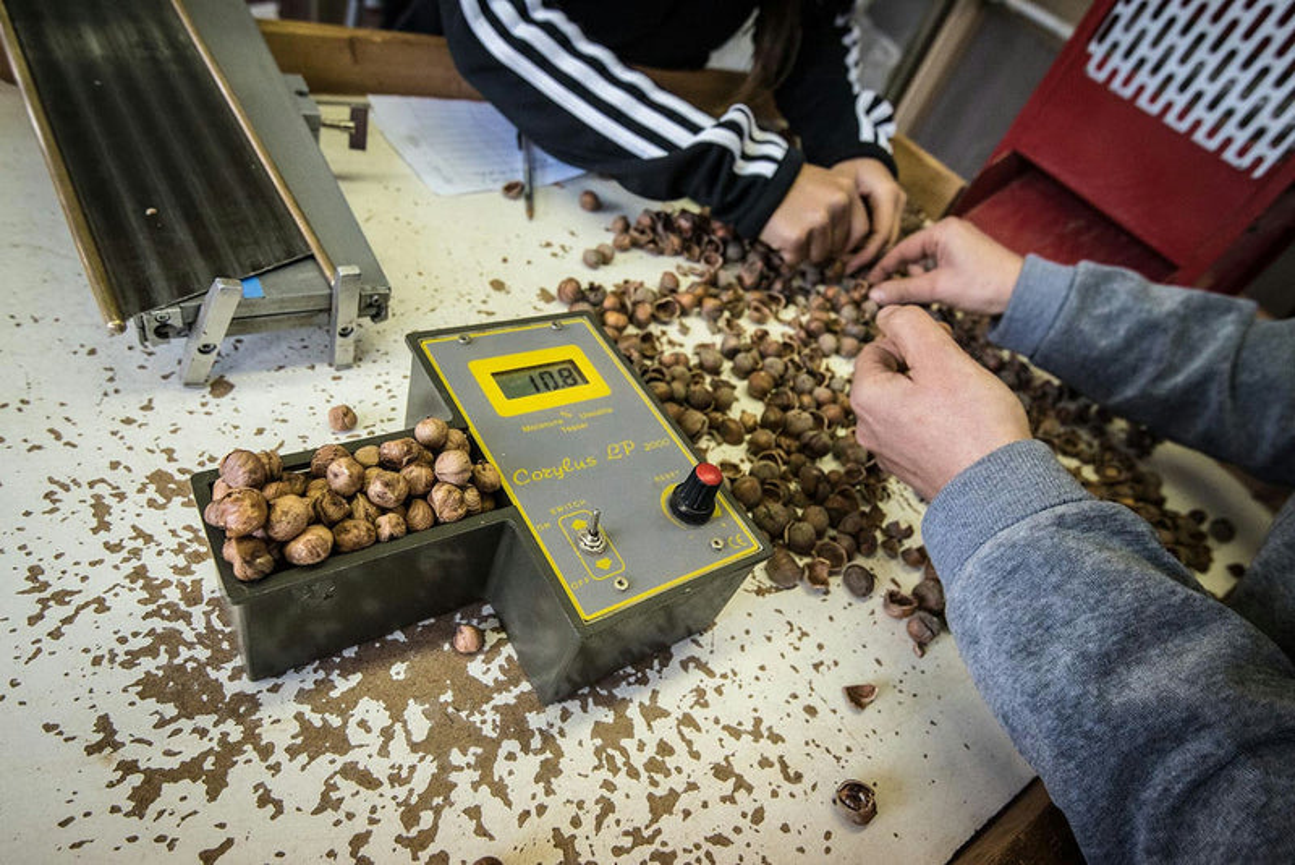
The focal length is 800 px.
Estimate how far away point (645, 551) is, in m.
0.310
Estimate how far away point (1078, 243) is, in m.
0.618
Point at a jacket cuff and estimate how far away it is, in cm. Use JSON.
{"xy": [994, 501], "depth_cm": 34.0}
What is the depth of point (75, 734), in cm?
27.4
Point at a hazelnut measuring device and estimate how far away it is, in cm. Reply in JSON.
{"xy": [585, 498], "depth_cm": 31.8}
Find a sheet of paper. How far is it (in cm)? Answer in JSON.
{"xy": [460, 144], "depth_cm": 57.2}
